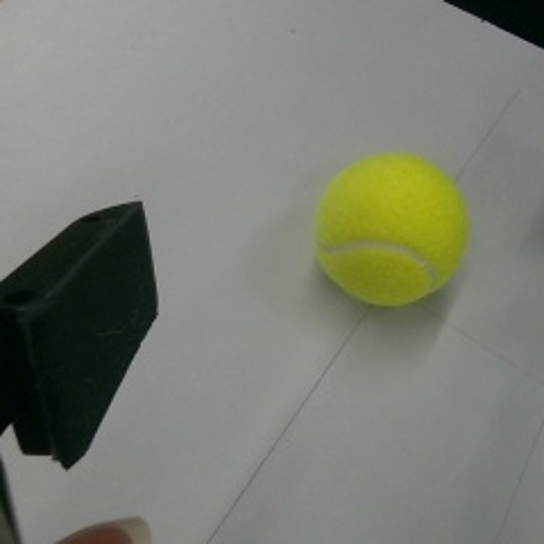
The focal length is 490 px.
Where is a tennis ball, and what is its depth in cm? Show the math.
Pixel: (393, 214)
Endpoints: (316, 228), (468, 228)
Size in the image = 468 - 316 = 152 px
Physical size ≈ 6.2 cm
Depth = focal length × physical size / size in the image = 490 × 6.2 / 152 = 20.0 cm
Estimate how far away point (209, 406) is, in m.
0.201
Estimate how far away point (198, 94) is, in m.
0.291
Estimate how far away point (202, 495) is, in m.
0.184
